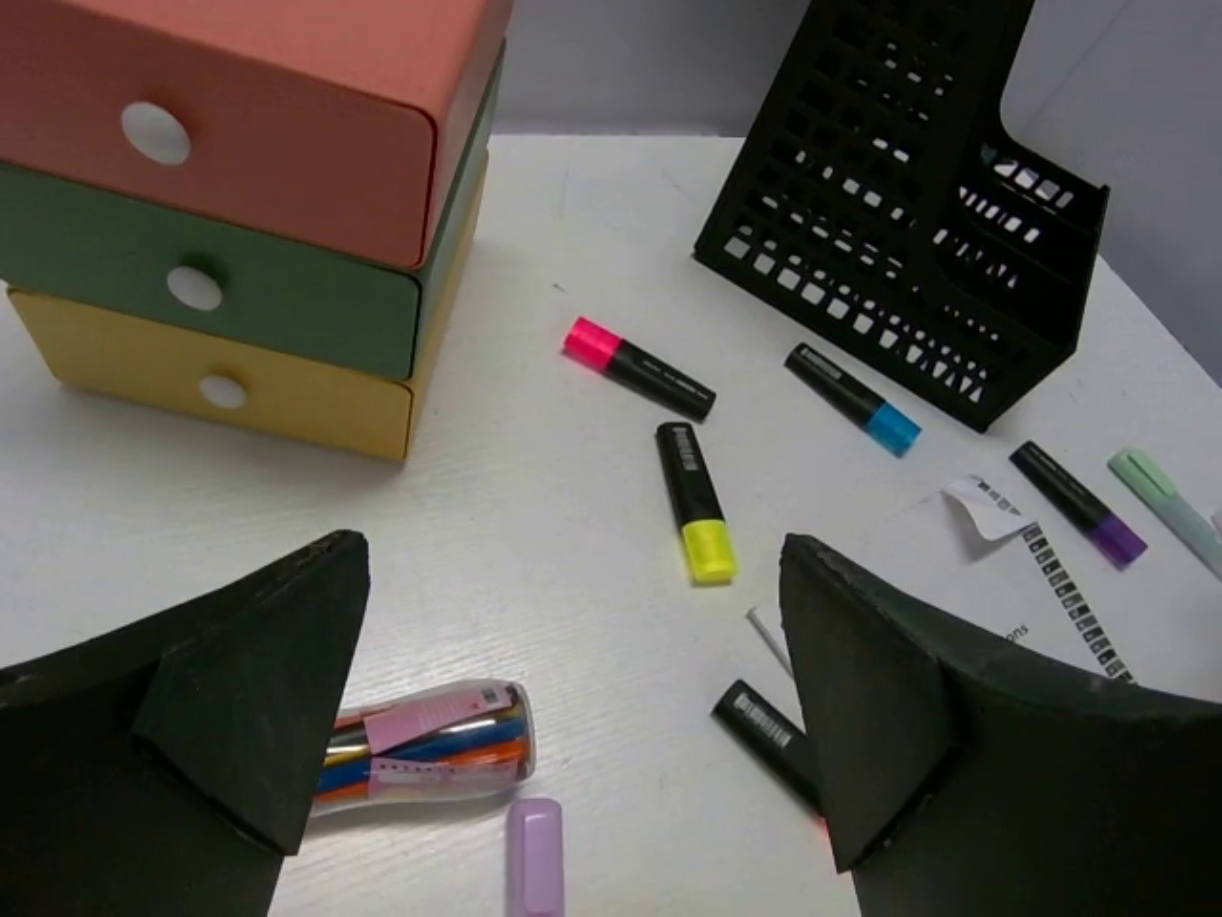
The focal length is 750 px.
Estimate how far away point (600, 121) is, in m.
0.645
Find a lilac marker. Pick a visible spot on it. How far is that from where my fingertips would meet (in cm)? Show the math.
Where the fingertips would meet: pixel (569, 550), depth: about 14.9 cm
Lilac marker: pixel (537, 853), depth: about 31.8 cm
Forward = object depth - fingertip depth = 31.8 - 14.9 = 16.9 cm
Right of the fingertips: about -2.0 cm
Down from the fingertips: about 14.8 cm
Straight-line distance = sqrt(forward^2 + right^2 + down^2) = sqrt(16.9^2 + (-2.0)^2 + 14.8^2) = 22.6 cm
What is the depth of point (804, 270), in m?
0.547
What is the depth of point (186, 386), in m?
0.376
